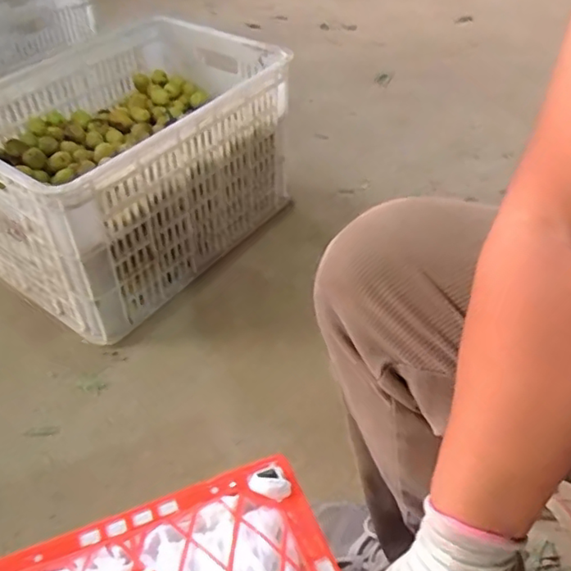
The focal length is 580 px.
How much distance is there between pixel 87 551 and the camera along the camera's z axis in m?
0.46

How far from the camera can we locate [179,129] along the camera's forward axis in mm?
846

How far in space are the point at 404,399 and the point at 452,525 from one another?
0.09m

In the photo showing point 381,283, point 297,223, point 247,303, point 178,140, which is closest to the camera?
point 381,283

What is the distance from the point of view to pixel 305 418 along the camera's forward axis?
86.1 centimetres

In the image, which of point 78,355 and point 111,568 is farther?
point 78,355

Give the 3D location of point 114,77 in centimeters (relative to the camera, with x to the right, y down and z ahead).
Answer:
(-35.0, -42.6, 116.3)

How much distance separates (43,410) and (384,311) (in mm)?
658

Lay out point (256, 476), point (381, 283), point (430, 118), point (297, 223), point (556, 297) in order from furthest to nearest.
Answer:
point (430, 118) → point (297, 223) → point (256, 476) → point (381, 283) → point (556, 297)

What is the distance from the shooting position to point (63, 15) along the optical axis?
54.97 inches

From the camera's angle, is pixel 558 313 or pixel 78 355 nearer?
pixel 558 313

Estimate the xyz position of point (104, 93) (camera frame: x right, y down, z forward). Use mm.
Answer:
(-367, -388, 1150)

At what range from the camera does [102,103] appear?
1157mm

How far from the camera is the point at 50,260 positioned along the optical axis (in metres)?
0.84

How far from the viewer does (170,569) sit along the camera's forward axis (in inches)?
17.69

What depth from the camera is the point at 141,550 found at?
46.2cm

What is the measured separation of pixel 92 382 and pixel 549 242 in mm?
758

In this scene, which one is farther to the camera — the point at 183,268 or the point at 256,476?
the point at 183,268

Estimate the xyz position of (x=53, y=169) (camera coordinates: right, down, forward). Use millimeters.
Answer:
(-391, -195, 956)

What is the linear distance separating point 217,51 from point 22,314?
2.115 ft

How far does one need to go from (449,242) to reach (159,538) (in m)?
0.32

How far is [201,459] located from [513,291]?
590 millimetres

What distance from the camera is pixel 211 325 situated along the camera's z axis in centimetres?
94.1
